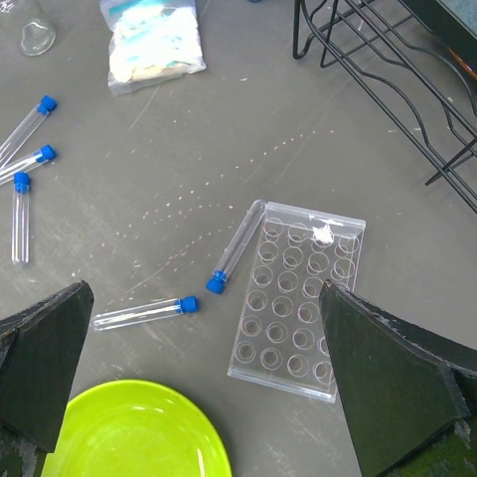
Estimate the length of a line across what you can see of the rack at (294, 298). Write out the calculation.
Actual span ≈ 14.6 cm
Edge pixels: (281, 389), (317, 211)
Span in pixels = √((317 - 281)² + (389 - 211)²) = 182 px
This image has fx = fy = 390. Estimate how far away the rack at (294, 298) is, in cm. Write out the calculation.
Distance = focal length × actual span / span in pixels = 390 × 14.6 / 182 = 31.3 cm
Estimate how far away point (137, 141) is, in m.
0.365
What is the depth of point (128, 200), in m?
0.350
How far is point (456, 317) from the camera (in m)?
0.298
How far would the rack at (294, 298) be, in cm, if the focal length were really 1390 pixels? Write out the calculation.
Distance = focal length × actual span / span in pixels = 1390 × 14.6 / 182 = 111.5 cm
